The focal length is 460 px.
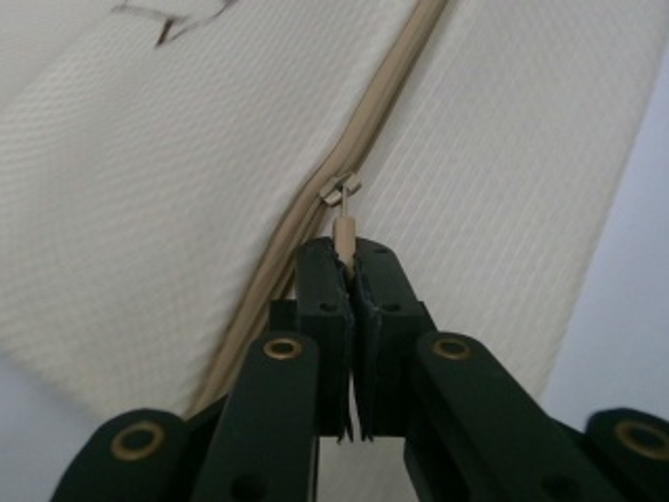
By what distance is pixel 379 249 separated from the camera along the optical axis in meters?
0.102

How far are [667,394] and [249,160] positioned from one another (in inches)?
4.92

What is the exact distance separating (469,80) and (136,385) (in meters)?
0.132

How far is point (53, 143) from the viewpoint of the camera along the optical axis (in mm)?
153

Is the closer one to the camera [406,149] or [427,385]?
[427,385]

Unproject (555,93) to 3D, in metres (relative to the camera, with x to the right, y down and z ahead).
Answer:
(0.074, -0.053, 0.158)

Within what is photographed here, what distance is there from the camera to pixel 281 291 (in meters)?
0.113

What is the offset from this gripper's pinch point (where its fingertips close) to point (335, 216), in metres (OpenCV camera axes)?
(0.000, -0.017, 0.008)

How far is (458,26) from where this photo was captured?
6.21 inches

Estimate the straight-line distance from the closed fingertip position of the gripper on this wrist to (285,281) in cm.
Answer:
1.2

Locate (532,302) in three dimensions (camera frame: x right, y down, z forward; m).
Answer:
(0.051, 0.013, 0.123)

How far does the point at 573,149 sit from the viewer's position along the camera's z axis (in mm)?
150

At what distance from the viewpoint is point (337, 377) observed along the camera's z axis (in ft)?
0.260

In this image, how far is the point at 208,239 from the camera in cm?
11.7

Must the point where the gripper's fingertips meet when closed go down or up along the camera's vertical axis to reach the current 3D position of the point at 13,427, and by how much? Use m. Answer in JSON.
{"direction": "down", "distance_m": 0.041}

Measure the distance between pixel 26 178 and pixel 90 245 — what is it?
0.164 feet

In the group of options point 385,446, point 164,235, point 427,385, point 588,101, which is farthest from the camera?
point 588,101

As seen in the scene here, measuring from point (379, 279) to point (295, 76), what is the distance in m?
0.088

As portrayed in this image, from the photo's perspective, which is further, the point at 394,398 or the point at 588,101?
the point at 588,101

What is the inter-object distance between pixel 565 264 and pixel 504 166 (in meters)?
0.033

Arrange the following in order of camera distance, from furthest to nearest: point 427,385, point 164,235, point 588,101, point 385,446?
point 588,101
point 164,235
point 385,446
point 427,385

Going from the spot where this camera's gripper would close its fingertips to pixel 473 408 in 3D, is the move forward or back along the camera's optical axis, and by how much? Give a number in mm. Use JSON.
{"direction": "back", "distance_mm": 54}

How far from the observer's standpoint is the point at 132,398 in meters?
0.098

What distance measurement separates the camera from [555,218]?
140 millimetres

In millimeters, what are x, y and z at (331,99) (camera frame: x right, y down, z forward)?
(-1, -44, 133)

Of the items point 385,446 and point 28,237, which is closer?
point 385,446

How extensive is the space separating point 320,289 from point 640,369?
0.304ft
